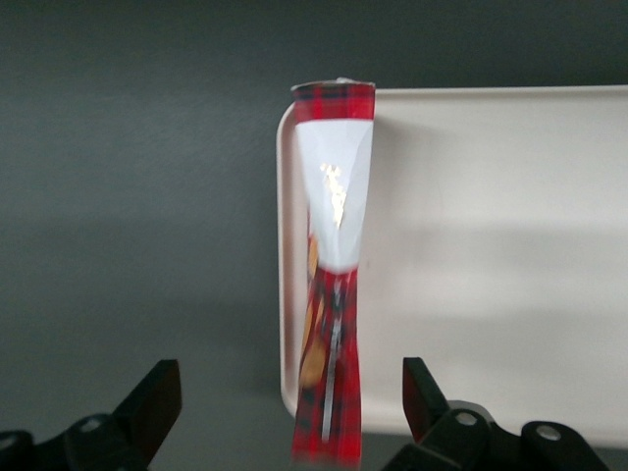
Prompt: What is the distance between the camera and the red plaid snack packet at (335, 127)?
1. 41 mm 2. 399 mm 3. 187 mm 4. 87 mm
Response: 3.

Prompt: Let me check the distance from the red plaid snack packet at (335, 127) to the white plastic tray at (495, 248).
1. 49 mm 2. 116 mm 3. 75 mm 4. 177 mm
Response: 4.

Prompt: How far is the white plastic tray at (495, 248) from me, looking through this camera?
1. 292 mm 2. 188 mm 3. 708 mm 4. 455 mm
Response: 1.

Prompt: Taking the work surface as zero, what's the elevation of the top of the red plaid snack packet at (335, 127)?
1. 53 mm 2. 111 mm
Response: 2.

